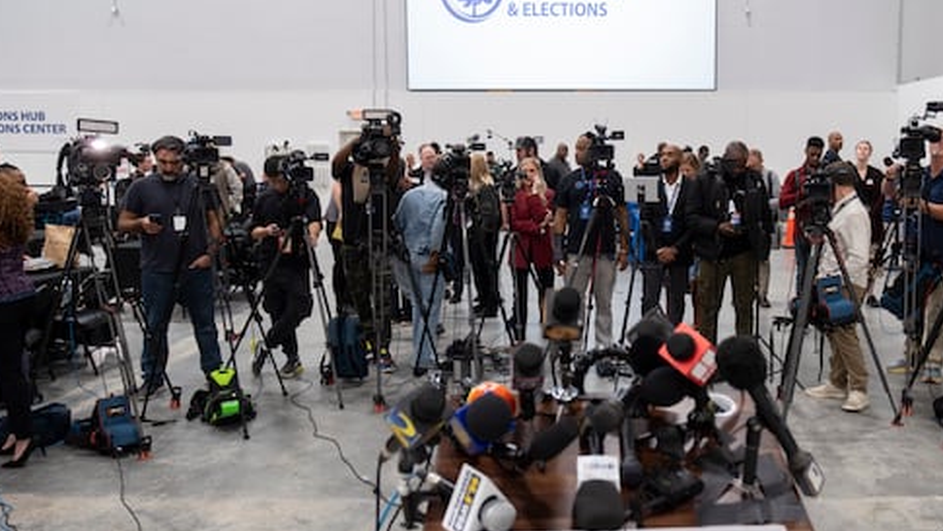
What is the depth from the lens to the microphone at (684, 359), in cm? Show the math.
Opposite edges: (666, 336), (715, 372)
Real span across the view ≈ 14.4 cm
Span in pixels = sqrt((715 - 666)^2 + (372 - 336)^2) = 61 px
Focal length ≈ 810 px
Distance = focal length * real span / span in pixels = 810 * 14.4 / 61 = 191.2 cm
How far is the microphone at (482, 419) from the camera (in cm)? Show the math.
Opposite edges: (456, 440), (509, 405)
Real span across the view ≈ 14.4 cm
Span in pixels = sqrt((509 - 456)^2 + (440 - 405)^2) = 64 px
Distance = focal length * real span / span in pixels = 810 * 14.4 / 64 = 182.2 cm
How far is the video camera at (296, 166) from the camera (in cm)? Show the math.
Opposite edges: (279, 170), (314, 170)
Real span across the view ≈ 22.4 cm
Span in pixels = 314 - 279 = 35 px
Distance = focal length * real span / span in pixels = 810 * 22.4 / 35 = 518.4 cm
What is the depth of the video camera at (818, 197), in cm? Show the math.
Opposite edges: (822, 167), (815, 227)
Real span across the view ≈ 32.8 cm
Span in pixels = sqrt((822 - 815)^2 + (227 - 167)^2) = 60 px
Distance = focal length * real span / span in pixels = 810 * 32.8 / 60 = 442.8 cm
